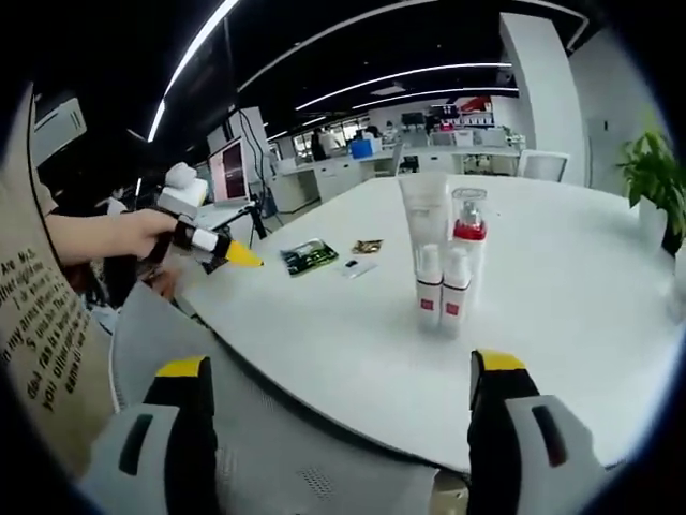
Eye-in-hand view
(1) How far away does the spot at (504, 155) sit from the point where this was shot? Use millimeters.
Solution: 1711 millimeters.
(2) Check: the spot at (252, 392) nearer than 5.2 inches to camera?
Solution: No.
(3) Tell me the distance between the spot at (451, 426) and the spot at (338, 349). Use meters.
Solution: 0.176 meters.
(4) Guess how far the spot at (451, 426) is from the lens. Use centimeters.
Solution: 15.1 centimeters.
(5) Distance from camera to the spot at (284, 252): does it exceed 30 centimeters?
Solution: Yes.
